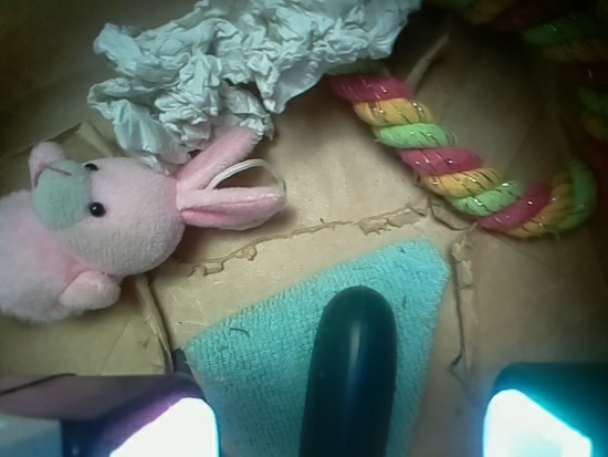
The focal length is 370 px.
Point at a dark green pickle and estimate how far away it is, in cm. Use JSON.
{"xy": [355, 353], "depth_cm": 10.2}
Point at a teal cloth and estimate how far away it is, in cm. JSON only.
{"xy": [249, 362], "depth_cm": 12.9}
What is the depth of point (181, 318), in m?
0.135
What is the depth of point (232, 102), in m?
0.117
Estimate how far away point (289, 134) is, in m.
0.138
